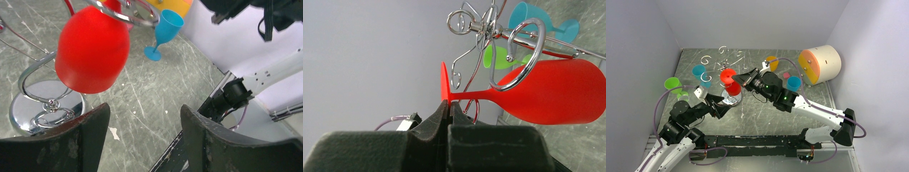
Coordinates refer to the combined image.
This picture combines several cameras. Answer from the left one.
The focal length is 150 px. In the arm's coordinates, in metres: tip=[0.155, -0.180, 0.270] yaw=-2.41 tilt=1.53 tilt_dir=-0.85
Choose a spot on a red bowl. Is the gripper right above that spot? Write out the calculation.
Red bowl: at (92, 50)
Going straight down, the gripper lands at: (97, 158)
Offset right in the picture ≈ -0.060 m
Offset up in the picture ≈ 0.042 m
Picture right, in the arm's axes = (cos(yaw), sin(yaw)) = (cos(-2.41), sin(-2.41)) = (-0.744, -0.668)
Picture up, in the arm's axes = (-sin(yaw), cos(yaw)) = (0.668, -0.744)
Move = offset right * picture right + offset up * picture up = -0.060 * (-0.744, -0.668) + 0.042 * (0.668, -0.744) = (0.073, 0.009) m
Goal = tip + move = (0.155, -0.180) + (0.073, 0.009) = (0.228, -0.171) m
Distance to move = sqrt(0.073^2 + 0.009^2) = 0.074 m
Lined up (within 0.02 m)? 0.074 >= 0.02, so no
